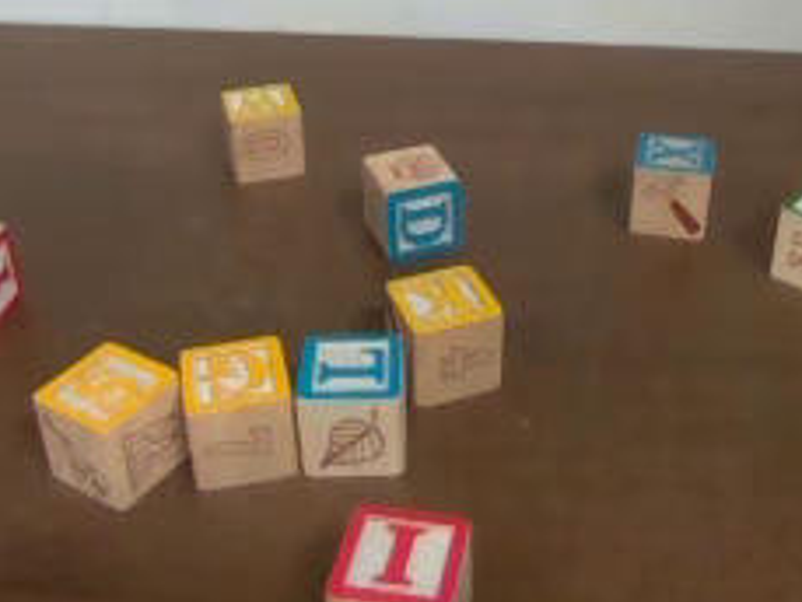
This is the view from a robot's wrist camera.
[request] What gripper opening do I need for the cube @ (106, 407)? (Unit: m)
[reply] 0.047 metres
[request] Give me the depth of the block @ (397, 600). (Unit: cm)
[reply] 26.6 centimetres
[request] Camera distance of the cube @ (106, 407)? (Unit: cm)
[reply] 32.0 centimetres
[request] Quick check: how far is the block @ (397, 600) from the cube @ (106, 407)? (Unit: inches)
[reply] 4.2 inches
